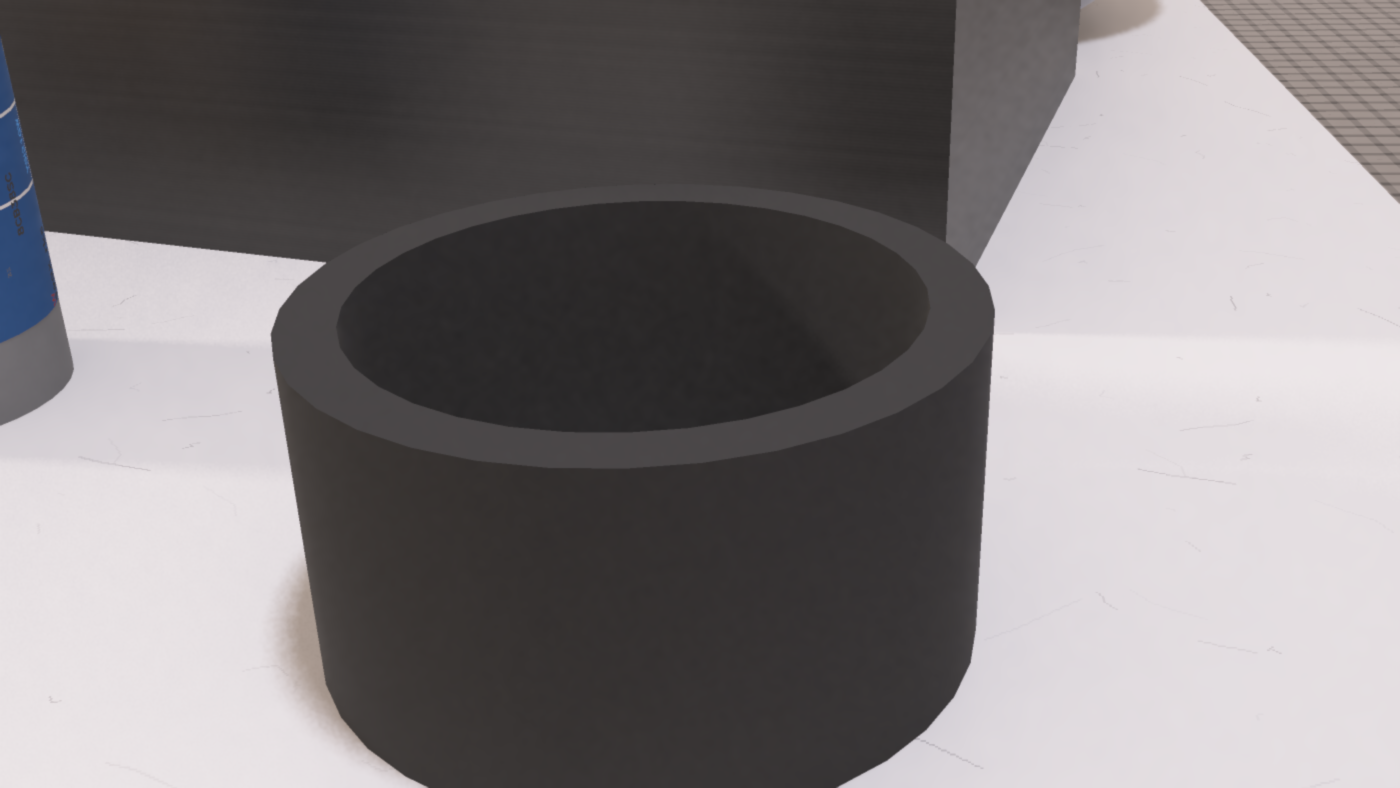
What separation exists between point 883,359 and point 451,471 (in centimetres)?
8.0

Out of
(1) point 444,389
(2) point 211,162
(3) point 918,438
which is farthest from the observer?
(2) point 211,162

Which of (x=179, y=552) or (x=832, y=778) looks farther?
(x=179, y=552)

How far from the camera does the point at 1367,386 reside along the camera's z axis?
11.08 inches

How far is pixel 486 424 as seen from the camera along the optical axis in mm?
172

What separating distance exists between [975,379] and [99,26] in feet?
0.797

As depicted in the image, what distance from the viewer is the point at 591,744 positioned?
7.00 inches

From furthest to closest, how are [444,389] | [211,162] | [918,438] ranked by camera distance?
[211,162], [444,389], [918,438]

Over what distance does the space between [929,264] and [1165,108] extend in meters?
0.261

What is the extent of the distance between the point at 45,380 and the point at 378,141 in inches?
3.37

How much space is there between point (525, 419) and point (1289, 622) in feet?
0.382

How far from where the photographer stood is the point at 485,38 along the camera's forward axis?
1.032ft

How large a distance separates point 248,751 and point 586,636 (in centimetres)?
5.5

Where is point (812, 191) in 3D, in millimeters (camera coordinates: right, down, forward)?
(22, -39, 305)

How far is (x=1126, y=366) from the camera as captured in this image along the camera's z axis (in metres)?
0.292

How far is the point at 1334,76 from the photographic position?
2.743 metres

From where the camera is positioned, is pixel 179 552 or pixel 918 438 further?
pixel 179 552

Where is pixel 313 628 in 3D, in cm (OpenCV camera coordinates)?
(-5.5, 3.3, 22.2)

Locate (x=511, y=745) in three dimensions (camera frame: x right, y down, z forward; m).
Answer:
(-0.022, 0.040, 0.180)

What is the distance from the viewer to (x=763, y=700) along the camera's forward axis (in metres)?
0.178

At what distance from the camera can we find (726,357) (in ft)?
0.808

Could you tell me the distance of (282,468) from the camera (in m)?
0.265

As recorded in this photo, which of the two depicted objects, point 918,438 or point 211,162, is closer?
point 918,438
